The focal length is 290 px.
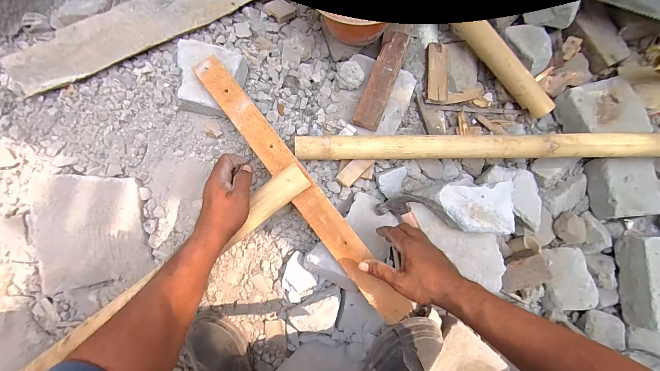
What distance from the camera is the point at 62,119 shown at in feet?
2.157

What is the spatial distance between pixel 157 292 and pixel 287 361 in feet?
1.256

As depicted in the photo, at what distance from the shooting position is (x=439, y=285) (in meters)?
0.405

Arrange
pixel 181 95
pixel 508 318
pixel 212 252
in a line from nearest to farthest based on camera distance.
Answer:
pixel 508 318 → pixel 212 252 → pixel 181 95

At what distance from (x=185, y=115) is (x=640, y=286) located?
1085mm

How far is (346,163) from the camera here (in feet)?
2.207

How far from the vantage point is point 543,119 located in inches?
30.79

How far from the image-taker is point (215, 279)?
0.623 m

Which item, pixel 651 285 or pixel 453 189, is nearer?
pixel 453 189

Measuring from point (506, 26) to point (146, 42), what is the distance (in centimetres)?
90.6

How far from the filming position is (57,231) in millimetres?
590

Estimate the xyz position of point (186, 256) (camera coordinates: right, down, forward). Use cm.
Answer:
(-18.7, 9.3, 38.2)

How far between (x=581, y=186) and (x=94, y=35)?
1.217m

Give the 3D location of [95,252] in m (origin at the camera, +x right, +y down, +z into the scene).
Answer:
(-0.480, 0.136, 0.600)

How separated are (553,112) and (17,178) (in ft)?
4.268

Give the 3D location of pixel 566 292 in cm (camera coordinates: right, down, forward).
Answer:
(54.8, 24.8, 68.0)

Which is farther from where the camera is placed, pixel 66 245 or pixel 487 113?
pixel 487 113

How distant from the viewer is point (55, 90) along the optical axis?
0.659m

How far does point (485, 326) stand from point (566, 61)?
0.784 metres

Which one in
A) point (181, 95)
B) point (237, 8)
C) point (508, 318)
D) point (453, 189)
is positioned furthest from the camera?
point (237, 8)

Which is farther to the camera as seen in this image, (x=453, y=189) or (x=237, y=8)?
(x=237, y=8)

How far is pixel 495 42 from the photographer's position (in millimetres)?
724

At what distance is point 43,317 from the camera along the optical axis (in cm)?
65.8
